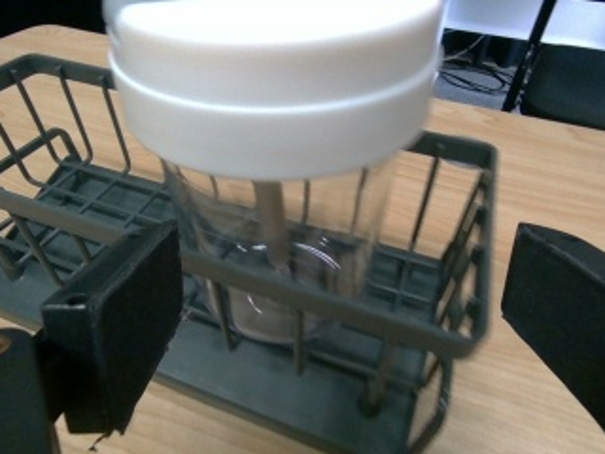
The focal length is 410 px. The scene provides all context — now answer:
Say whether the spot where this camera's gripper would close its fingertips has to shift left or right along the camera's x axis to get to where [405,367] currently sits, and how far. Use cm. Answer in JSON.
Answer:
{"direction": "right", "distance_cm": 3.5}

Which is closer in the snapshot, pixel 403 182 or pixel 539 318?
pixel 539 318

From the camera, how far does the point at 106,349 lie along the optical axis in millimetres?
64

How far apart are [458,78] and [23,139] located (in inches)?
69.24

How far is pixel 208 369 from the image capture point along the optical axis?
18.0 cm

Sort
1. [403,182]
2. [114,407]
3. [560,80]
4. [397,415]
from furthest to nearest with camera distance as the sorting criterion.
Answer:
1. [560,80]
2. [403,182]
3. [397,415]
4. [114,407]

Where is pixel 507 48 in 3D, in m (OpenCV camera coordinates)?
(0.910, -0.794, 1.816)

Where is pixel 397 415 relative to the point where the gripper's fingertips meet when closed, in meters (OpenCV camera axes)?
(0.030, 0.067, 0.052)

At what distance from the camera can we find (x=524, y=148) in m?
0.344

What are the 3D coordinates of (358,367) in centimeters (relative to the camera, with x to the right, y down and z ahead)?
(2.3, 5.9, 17.0)

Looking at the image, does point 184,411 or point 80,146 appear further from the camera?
point 80,146

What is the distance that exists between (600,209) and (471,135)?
115 mm

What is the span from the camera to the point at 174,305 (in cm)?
8.9

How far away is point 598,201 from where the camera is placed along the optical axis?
11.64 inches

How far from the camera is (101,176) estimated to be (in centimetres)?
23.3

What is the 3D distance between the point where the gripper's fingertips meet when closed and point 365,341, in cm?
8.5

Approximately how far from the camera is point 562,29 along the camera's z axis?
4.899 feet

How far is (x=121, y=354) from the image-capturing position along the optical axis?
0.068 meters

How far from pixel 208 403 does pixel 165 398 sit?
21 mm

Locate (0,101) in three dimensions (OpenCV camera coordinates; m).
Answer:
(-0.284, -0.118, 0.382)

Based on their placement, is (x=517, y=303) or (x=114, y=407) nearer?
(x=114, y=407)

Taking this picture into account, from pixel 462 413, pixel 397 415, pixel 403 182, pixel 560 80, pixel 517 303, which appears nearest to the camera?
pixel 517 303

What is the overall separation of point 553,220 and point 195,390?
252 millimetres

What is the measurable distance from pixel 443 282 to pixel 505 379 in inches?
2.28

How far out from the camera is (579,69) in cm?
90.5

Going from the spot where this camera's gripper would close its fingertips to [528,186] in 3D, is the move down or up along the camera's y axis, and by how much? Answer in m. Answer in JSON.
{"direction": "up", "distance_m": 0.039}

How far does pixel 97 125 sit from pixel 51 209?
257 mm
